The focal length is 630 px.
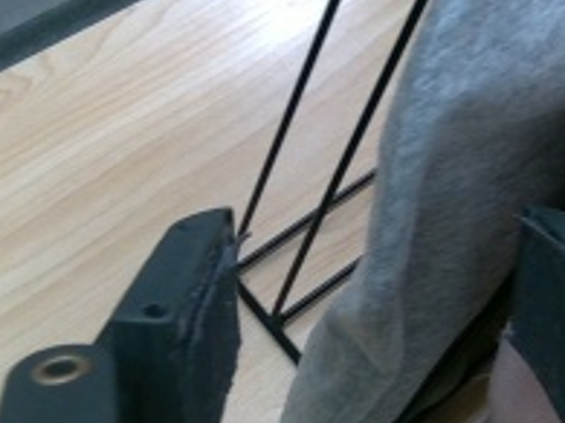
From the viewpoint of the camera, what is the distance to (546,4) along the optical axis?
10.0 cm

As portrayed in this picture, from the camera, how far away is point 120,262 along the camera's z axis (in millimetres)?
273

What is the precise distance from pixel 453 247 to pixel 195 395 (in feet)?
0.23

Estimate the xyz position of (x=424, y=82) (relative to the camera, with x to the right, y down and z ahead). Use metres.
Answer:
(0.022, -0.020, 0.095)

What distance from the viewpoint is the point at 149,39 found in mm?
352

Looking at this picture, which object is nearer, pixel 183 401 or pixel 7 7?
pixel 183 401

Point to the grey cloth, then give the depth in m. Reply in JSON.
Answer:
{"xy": [511, 91], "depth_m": 0.105}

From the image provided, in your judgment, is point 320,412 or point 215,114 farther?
point 215,114

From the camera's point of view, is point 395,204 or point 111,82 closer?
point 395,204

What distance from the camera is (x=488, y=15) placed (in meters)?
0.10

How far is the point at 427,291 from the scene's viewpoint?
13.2cm

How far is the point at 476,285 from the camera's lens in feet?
0.46

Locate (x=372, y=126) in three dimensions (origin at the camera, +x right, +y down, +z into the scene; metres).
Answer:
(0.044, -0.041, 0.304)

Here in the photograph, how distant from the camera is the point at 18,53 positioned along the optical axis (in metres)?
1.22

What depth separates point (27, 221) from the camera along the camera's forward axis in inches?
11.35

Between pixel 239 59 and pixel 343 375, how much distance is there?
235 mm

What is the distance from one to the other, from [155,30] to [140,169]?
0.322 ft

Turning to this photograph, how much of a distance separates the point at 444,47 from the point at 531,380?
0.236 feet
